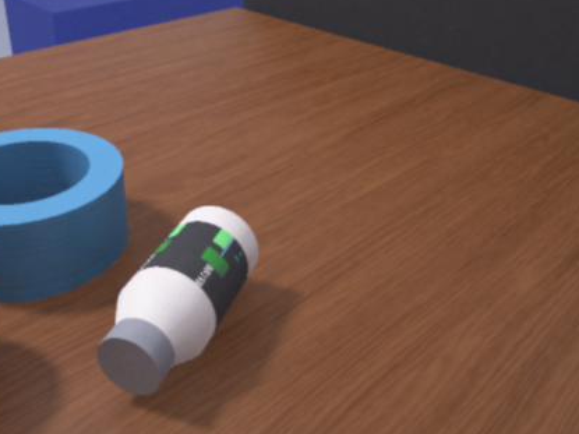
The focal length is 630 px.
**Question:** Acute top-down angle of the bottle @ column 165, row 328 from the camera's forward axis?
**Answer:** Approx. 16°

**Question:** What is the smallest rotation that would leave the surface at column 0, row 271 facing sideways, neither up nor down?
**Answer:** Approx. 0°

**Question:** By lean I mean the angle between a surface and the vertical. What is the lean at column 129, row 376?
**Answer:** Approx. 0°

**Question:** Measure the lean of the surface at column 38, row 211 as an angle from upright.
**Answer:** Approx. 89°

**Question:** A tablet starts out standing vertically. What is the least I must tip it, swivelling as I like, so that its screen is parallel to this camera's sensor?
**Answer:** Approx. 33°

